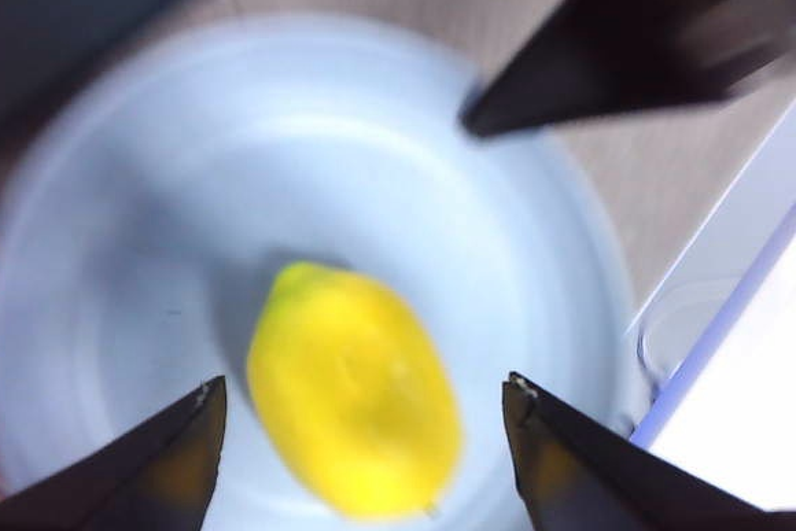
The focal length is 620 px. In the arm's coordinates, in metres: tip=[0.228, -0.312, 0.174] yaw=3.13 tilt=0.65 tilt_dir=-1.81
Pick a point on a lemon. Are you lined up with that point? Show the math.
Lemon: pixel (354, 405)
Going straight down, the gripper lands at: (328, 431)
Gap right in the image ~ 0.009 m
Gap up in the image ~ 0.008 m
Image right, in the arm's axes = (cos(yaw), sin(yaw)) = (cos(3.13), sin(3.13)) = (-1.000, 0.012)
Image up, in the arm's axes = (-sin(yaw), cos(yaw)) = (-0.012, -1.000)
Move = gap right * image right + gap up * image up = 0.009 * (-1.000, 0.012) + 0.008 * (-0.012, -1.000) = (-0.009, -0.008) m
Target = tip + move = (0.228, -0.312) + (-0.009, -0.008) = (0.219, -0.320) m
Distance to move = sqrt((-0.009)**2 + (-0.008)**2) = 0.012 m
Lined up (within 0.02 m)? 0.012 < 0.02, so yes
